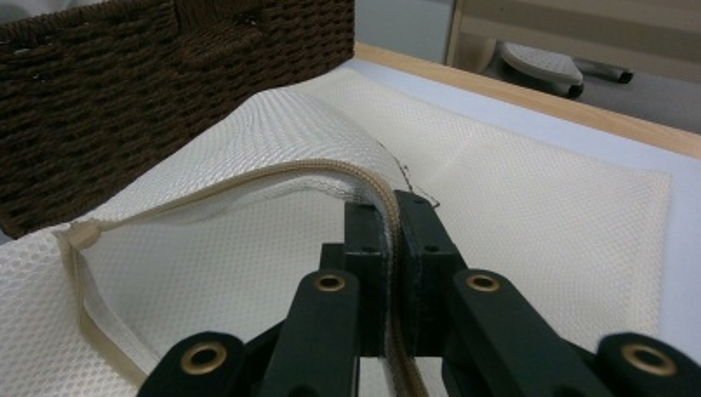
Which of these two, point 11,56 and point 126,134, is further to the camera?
point 126,134

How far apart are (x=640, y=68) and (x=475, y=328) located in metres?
1.348

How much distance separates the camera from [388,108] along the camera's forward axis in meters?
0.356

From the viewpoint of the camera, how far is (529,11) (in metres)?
1.126

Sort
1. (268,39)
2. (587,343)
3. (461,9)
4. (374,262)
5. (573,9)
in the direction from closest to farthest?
(374,262) → (587,343) → (268,39) → (573,9) → (461,9)

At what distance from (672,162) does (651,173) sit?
35 millimetres

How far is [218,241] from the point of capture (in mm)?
238

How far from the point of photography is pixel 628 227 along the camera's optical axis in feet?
0.800

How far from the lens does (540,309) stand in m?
0.200

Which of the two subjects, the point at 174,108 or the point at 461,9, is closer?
the point at 174,108

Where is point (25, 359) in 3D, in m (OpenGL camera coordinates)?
(-0.137, -0.068, -0.159)

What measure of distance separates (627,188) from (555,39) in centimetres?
107.5

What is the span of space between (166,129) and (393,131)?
182 mm

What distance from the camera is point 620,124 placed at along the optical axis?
0.365 m

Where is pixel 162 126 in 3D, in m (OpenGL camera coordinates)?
(-0.140, 0.054, -0.281)

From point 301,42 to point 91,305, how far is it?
0.282 m

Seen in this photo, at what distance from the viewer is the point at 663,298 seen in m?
0.206

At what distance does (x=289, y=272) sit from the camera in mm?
219

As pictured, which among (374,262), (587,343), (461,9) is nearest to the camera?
(374,262)

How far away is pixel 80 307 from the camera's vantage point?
17.6 cm

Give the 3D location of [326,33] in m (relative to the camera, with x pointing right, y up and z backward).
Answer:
(-0.025, 0.170, -0.389)

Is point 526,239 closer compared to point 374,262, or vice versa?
point 374,262

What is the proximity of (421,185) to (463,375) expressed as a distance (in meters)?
0.215
